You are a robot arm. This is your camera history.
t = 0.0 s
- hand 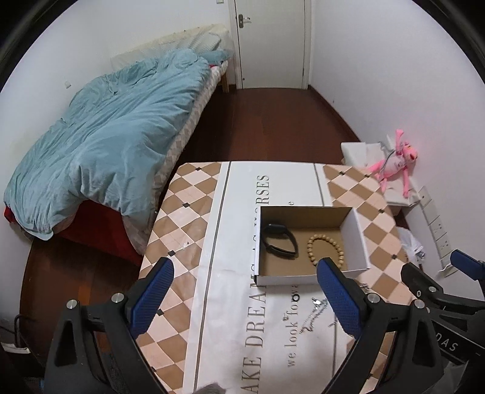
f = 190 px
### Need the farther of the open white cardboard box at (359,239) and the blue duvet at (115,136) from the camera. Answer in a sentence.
Out of the open white cardboard box at (359,239) and the blue duvet at (115,136), the one further from the camera is the blue duvet.

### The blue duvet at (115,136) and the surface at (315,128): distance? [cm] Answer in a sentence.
From the blue duvet at (115,136) to the surface at (315,128) it is 145.9cm.

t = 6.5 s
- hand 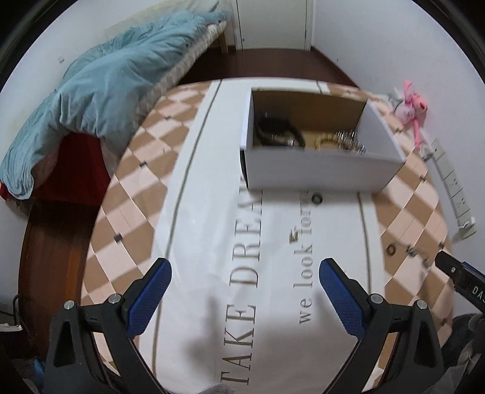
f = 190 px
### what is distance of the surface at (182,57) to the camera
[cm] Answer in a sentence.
The surface at (182,57) appears at a camera distance of 53.4cm.

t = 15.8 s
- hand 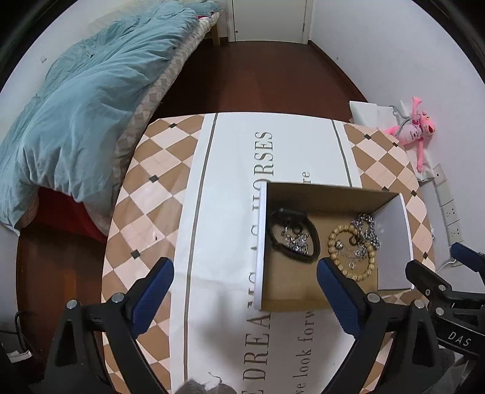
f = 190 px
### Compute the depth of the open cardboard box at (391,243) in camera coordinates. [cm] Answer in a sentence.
Looking through the camera, the open cardboard box at (391,243) is about 17.9cm away.

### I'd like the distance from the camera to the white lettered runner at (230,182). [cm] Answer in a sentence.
The white lettered runner at (230,182) has a depth from the camera of 26.0cm.

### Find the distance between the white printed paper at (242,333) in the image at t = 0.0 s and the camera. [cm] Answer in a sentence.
Relative to the camera, the white printed paper at (242,333) in the image at t = 0.0 s sits at a depth of 24.8cm.

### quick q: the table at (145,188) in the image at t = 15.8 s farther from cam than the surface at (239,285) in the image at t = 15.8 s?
yes

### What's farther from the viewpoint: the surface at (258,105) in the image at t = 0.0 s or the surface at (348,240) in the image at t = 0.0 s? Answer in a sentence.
Ranking the surface at (258,105) in the image at t = 0.0 s and the surface at (348,240) in the image at t = 0.0 s by depth, the farther comes out as the surface at (258,105) in the image at t = 0.0 s.

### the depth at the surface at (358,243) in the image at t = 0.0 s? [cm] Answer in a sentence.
The surface at (358,243) in the image at t = 0.0 s has a depth from the camera of 26.6cm.

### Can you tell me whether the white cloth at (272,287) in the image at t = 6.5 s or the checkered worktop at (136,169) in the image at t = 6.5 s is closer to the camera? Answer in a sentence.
Between the white cloth at (272,287) in the image at t = 6.5 s and the checkered worktop at (136,169) in the image at t = 6.5 s, the one closer to the camera is the white cloth.

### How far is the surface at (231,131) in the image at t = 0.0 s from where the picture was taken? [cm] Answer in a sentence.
The surface at (231,131) in the image at t = 0.0 s has a depth from the camera of 140.7cm.

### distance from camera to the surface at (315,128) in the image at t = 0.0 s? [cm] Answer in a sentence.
Judging by eye, the surface at (315,128) in the image at t = 0.0 s is 138.8cm from the camera.

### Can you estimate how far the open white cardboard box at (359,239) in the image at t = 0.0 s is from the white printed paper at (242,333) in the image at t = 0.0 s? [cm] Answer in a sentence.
From the white printed paper at (242,333) in the image at t = 0.0 s to the open white cardboard box at (359,239) in the image at t = 0.0 s it is 24.5cm.

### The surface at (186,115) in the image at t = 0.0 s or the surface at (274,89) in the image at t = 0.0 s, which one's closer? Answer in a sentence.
The nearer to the camera, of the surface at (274,89) in the image at t = 0.0 s and the surface at (186,115) in the image at t = 0.0 s, is the surface at (186,115) in the image at t = 0.0 s.

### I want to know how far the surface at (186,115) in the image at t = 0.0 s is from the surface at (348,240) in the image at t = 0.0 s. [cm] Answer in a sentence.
The surface at (186,115) in the image at t = 0.0 s and the surface at (348,240) in the image at t = 0.0 s sit about 67.8cm from each other.

